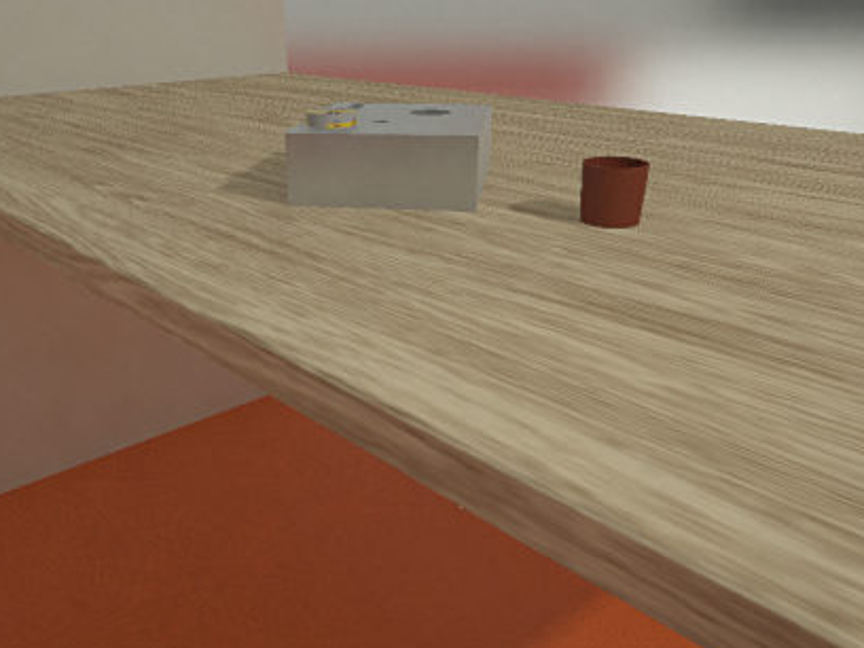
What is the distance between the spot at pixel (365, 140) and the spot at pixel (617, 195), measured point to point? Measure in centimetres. 19.7
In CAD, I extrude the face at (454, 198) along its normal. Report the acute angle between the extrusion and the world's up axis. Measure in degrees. 90
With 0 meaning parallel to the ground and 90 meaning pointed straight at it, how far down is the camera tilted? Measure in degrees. 22
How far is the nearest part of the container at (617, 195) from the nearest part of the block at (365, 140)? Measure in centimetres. 7.9
